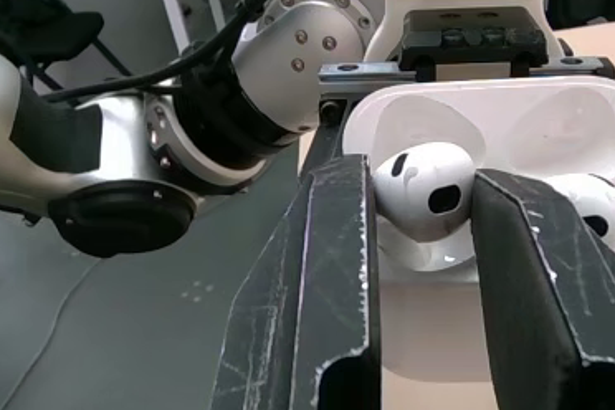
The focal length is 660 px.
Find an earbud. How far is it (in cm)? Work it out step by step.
Pixel: (424, 192)
Opposite edges: (419, 145), (434, 240)
Size in the image = √((434 - 419)² + (240 - 145)²) = 96 px
True size ≈ 1.5 cm
Depth = focal length × true size / size in the image = 660 × 1.5 / 96 = 10.3 cm
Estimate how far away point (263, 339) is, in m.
0.062
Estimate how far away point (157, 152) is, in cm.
29.6
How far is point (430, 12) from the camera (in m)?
0.179
